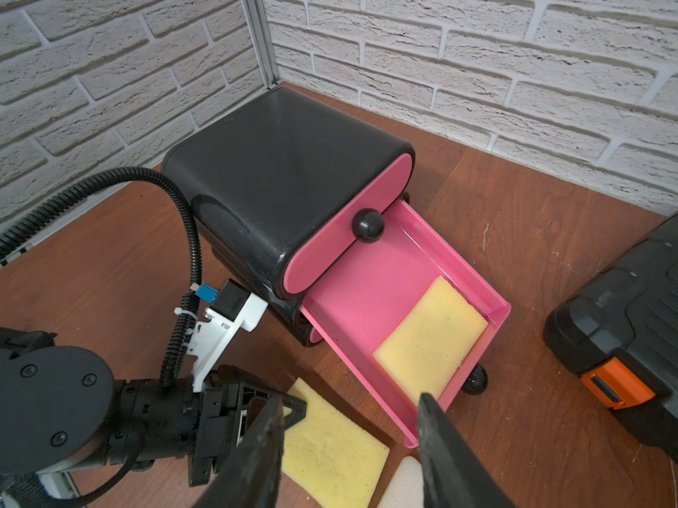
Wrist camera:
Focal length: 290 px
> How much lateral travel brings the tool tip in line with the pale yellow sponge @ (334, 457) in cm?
left: 1.9 cm
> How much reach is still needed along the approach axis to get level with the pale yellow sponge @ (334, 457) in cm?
roughly 10.3 cm
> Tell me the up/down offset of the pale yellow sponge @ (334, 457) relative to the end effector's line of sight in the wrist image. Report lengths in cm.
down: 20.9 cm
